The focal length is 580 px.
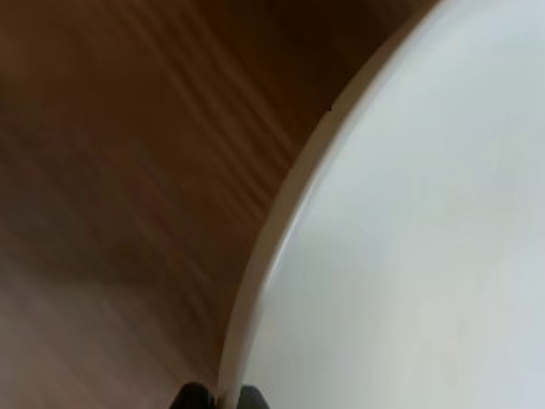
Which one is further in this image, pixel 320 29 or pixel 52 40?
pixel 320 29

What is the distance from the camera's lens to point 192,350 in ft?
0.817

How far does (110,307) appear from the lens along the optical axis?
236 millimetres

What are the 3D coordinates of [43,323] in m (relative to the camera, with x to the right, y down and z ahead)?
(-0.093, 0.049, 0.229)

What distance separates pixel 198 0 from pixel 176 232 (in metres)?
0.094

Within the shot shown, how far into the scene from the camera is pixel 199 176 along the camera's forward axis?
240mm

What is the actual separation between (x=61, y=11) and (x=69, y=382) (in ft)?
0.490

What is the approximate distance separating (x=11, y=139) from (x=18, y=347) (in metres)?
0.084

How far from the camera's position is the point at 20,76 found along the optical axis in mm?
214

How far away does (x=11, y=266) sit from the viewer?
0.730 ft

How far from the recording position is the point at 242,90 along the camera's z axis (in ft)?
0.788

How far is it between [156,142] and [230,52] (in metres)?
0.047

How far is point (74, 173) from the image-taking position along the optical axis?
225 millimetres

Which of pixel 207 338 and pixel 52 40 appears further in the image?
pixel 207 338

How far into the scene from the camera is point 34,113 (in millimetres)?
218

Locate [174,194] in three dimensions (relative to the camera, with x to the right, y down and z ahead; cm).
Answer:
(-4.1, -0.4, 23.8)

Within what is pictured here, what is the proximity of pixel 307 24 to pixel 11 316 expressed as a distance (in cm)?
17.0

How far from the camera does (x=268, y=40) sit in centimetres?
24.1

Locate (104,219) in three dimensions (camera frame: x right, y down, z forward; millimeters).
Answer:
(-68, 6, 231)

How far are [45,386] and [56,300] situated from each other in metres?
0.037
